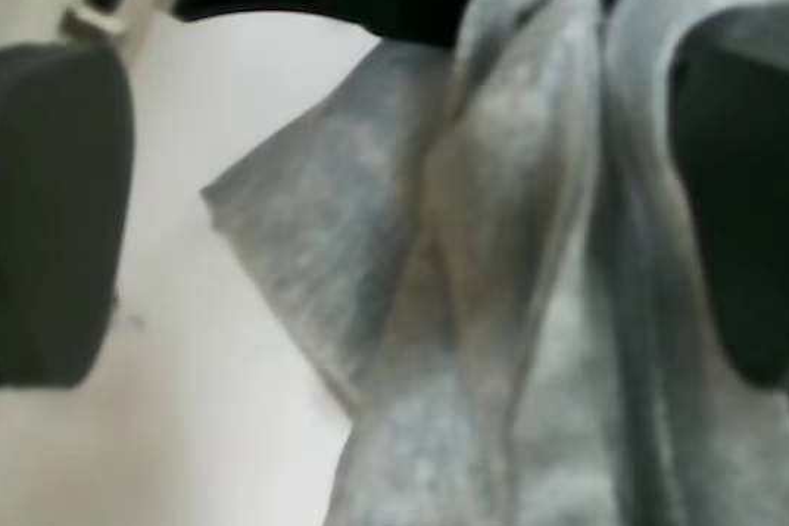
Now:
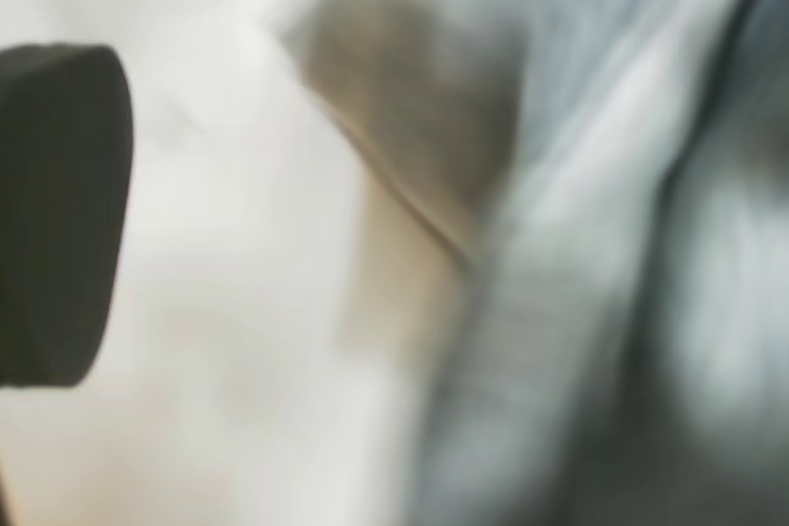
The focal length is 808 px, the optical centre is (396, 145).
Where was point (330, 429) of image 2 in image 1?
out of view
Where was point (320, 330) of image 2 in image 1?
[230, 510]
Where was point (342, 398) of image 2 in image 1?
out of view
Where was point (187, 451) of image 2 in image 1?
out of view
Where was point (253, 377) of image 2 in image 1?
out of view
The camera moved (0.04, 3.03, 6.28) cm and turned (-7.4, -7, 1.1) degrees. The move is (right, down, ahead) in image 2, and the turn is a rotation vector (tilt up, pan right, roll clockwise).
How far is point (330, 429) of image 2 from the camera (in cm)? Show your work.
In image 1: out of view, so can't triangulate
Depth by eye ≈ 15.6 cm
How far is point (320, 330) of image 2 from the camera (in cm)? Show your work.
In image 1: (230, 510)
Lens distortion: small
Corrected for the turn = (230, 510) rotated by (7.4, 7, -1.1) degrees = (342, 388)
Disparity in y = 388 - 330 = 58 px
Pixels from centre = 388 - 145 = 243 px
Depth = (focal length · move down - pixels from centre · move ahead) / disparity = (808 · 3.03 - 243 · 6.28) / 58 = (2448.24 - 1526.04) / 58 = 922.2 / 58 = 15.9 cm
